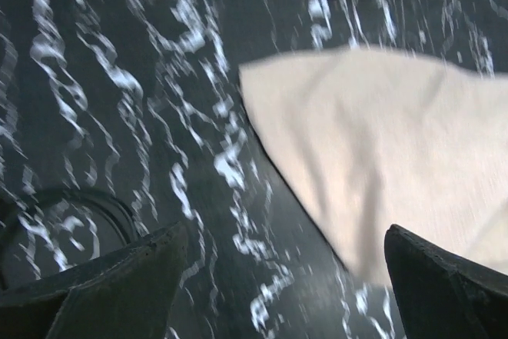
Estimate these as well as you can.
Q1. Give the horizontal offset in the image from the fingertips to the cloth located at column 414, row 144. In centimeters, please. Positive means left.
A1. -12.9

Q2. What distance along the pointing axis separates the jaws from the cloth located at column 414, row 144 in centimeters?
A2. 16.7

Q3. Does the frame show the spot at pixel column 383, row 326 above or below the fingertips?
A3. below

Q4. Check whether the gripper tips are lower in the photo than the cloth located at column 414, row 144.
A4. yes

